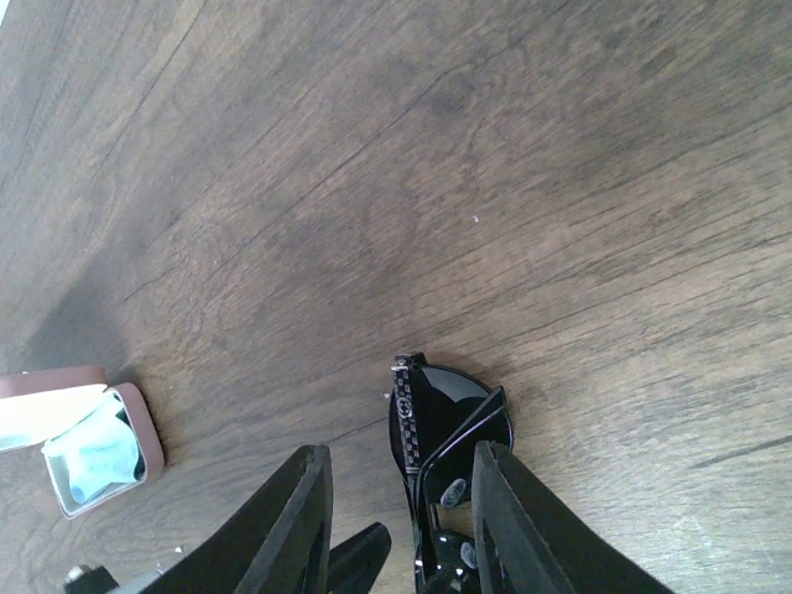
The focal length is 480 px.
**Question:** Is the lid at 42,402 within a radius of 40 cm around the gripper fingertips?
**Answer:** Yes

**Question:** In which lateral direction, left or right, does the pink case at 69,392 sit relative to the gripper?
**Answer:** My answer: left.

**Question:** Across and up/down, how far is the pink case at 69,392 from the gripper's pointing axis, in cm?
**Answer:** It's 21.5 cm to the left and 11.7 cm down in the gripper's frame.

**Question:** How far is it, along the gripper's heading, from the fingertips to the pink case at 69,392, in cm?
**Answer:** 18.1 cm or so.

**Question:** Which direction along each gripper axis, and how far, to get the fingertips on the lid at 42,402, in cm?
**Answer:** In gripper coordinates, the offset from the fingertips to the lid at 42,402 is 23.1 cm to the left, 12.1 cm down and 17.6 cm forward.

